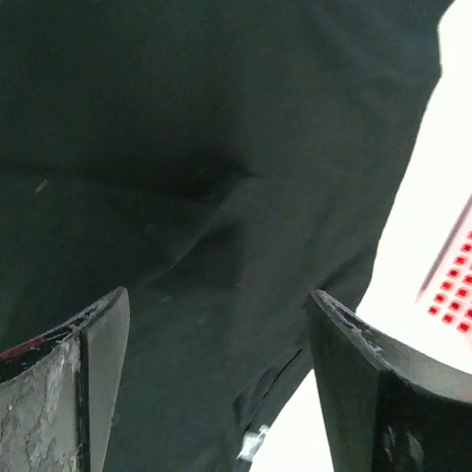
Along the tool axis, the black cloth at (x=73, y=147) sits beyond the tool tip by 4.8 centimetres.
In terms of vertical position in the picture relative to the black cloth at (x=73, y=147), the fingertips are further down.
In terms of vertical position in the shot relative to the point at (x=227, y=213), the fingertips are further down.
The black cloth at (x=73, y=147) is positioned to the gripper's left.
